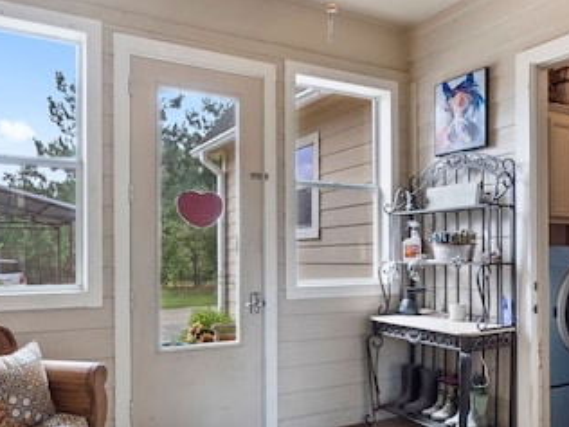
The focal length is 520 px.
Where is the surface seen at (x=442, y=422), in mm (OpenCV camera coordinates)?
(995, 1344, 3331)

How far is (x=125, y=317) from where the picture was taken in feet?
9.23

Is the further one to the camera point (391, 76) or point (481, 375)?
point (391, 76)

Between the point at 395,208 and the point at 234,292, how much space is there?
1363mm

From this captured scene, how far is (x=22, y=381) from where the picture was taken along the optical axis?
2.06 meters

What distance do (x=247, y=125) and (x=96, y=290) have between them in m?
1.39

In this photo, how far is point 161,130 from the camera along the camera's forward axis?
3068mm

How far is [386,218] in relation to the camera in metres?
3.91

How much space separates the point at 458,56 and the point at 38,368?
128 inches

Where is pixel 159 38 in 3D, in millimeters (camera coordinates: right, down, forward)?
(-740, -1001, 3094)

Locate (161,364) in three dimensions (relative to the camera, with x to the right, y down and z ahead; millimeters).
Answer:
(-726, 889, 2927)

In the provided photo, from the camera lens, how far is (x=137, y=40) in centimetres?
301

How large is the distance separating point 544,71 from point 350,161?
1.28 metres

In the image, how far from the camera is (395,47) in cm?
409

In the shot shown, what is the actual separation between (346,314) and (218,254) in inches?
41.0

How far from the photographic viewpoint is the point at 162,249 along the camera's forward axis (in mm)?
3015

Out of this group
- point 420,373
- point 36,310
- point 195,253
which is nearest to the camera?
point 36,310

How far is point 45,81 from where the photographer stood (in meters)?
2.81

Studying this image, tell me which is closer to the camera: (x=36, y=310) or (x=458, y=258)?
(x=36, y=310)

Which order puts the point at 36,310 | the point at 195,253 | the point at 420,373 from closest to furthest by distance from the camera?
the point at 36,310 → the point at 195,253 → the point at 420,373

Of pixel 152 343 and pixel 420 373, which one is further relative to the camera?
pixel 420 373

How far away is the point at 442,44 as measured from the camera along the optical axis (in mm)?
3893

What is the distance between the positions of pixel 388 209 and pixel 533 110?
3.52ft
